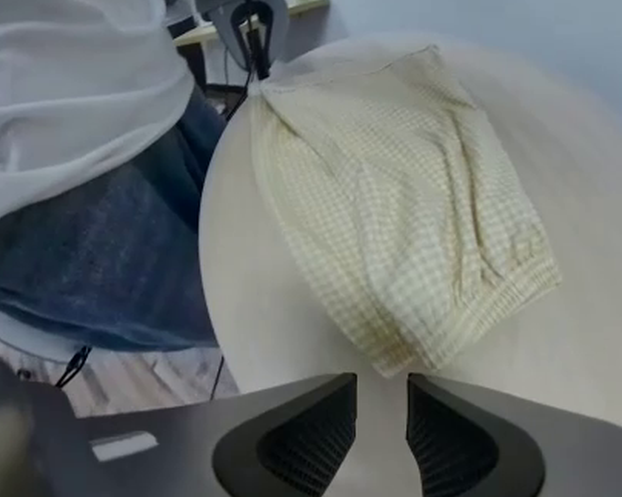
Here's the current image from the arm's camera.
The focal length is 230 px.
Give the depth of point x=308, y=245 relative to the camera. 0.160 metres.
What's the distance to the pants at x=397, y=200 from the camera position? 0.144 metres.
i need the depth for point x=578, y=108 0.197 metres.
